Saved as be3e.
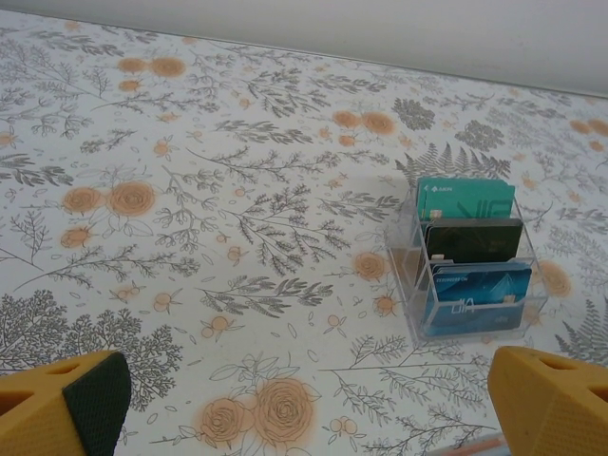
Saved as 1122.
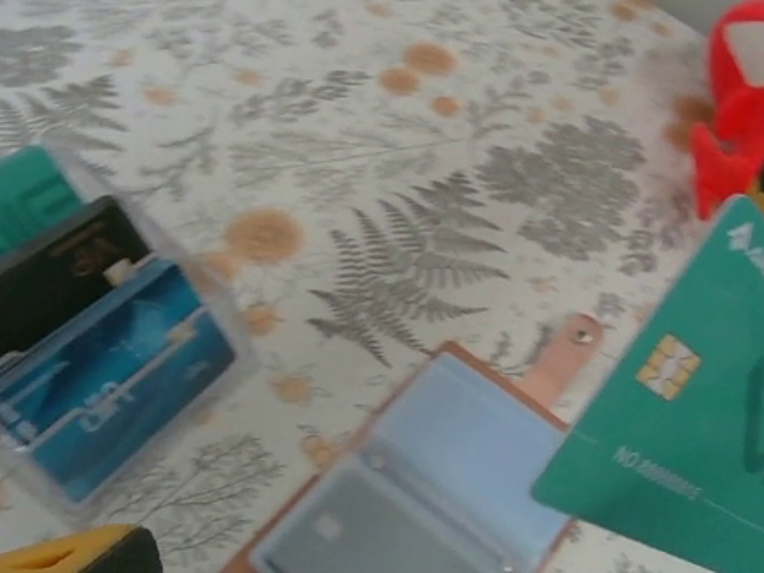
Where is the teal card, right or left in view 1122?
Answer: right
